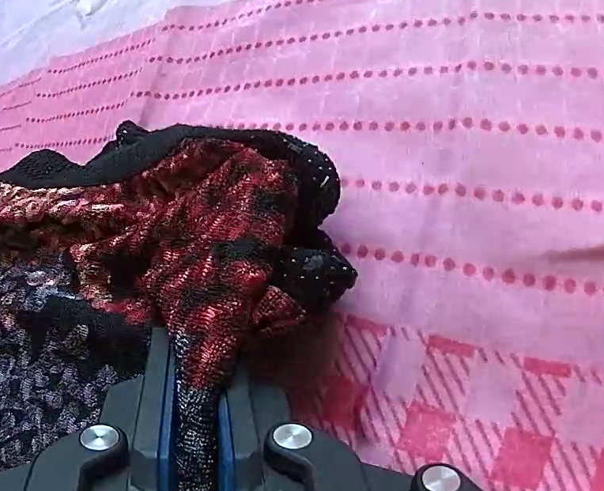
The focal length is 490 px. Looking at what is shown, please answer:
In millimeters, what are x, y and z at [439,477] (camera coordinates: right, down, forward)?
(25, 38, 73)

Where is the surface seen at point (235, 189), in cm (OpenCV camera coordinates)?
(-1.7, -1.4, 12.3)

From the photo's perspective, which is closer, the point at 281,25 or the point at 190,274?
the point at 190,274

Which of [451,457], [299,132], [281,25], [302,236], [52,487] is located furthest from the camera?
[281,25]

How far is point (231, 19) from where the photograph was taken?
0.711 feet

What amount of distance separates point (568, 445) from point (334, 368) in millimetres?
71

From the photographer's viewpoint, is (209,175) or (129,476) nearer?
(129,476)

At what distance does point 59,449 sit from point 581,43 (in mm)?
169

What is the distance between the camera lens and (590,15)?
4.89 inches

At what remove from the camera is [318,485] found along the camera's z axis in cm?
6.9

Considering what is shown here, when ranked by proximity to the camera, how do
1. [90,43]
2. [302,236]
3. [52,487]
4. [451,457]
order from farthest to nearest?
[90,43] → [302,236] → [451,457] → [52,487]

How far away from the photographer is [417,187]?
0.143 meters

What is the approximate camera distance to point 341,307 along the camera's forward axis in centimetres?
14.3

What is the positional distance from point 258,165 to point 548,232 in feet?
0.262

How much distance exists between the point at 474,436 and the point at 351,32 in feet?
0.474

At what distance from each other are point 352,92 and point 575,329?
0.351 feet

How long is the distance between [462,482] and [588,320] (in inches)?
2.37

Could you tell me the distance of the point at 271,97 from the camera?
0.186 meters

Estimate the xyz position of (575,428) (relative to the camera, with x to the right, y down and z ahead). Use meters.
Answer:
(0.069, 0.044, 0.100)

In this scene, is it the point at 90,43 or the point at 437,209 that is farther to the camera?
the point at 90,43

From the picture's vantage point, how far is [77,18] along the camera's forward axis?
330 mm

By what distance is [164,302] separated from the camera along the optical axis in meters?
0.116

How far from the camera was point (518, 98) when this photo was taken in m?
0.133
